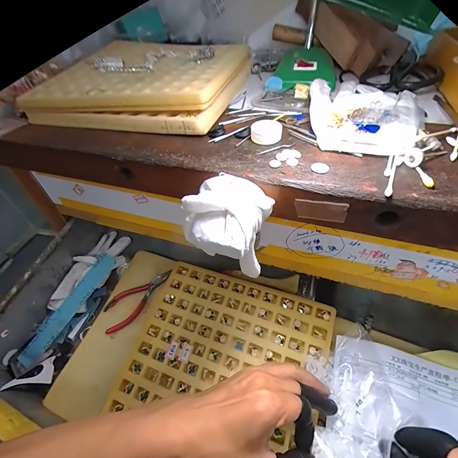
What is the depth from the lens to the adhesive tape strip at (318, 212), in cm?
22.2
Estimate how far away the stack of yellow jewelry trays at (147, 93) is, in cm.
35.4
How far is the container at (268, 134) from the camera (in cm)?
26.6
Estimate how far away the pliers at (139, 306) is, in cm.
42.0
